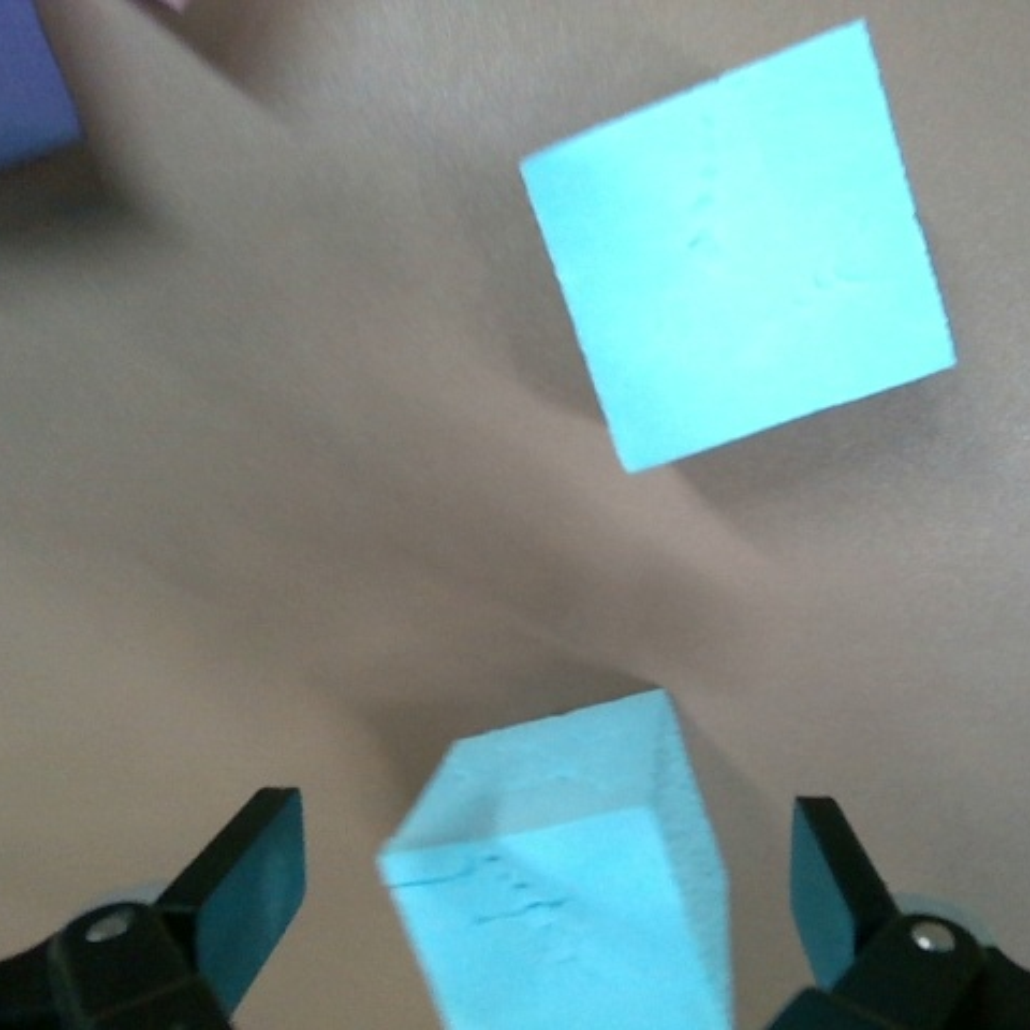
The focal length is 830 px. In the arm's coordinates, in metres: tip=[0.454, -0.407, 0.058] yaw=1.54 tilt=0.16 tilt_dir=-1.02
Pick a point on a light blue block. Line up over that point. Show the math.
Light blue block: pixel (563, 880)
Spot straight below the gripper: (559, 807)
Gap right in the picture: about 0.001 m
Gap up in the picture: about -0.013 m
Picture right, in the arm's axes = (cos(yaw), sin(yaw)) = (cos(1.54), sin(1.54)) = (0.031, 1.000)
Picture up, in the arm's axes = (-sin(yaw), cos(yaw)) = (-1.000, 0.031)
Move = gap right * picture right + gap up * picture up = 0.001 * (0.031, 1.000) + (-0.013) * (-1.000, 0.031) = (0.013, 0.001) m
Target = tip + move = (0.454, -0.407) + (0.013, 0.001) = (0.467, -0.406) m
Length of the move = sqrt(0.013^2 + 0.001^2) = 0.013 m
Lined up already (within 0.02 m)? 0.013 < 0.02, so yes
